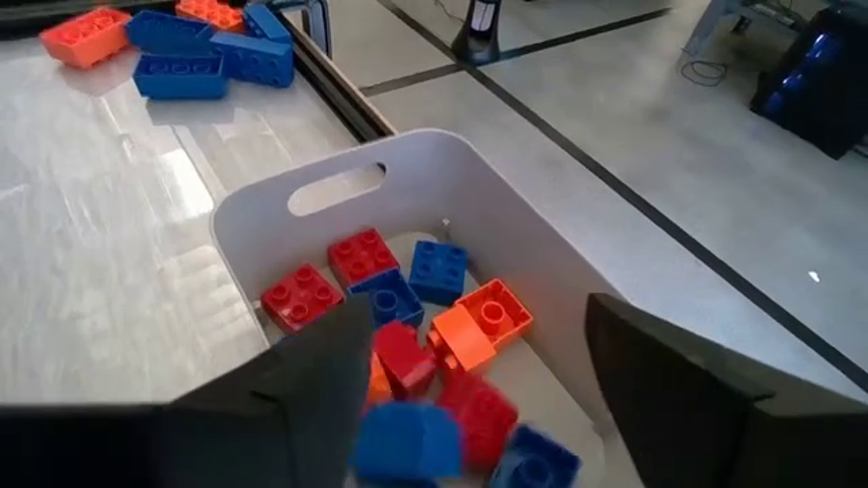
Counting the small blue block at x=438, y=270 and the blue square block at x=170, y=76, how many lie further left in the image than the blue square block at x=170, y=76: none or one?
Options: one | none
none
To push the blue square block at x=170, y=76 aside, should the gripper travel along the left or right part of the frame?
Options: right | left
left
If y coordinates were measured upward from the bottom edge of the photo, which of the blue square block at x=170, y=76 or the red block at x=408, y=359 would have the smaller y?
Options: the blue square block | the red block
the red block
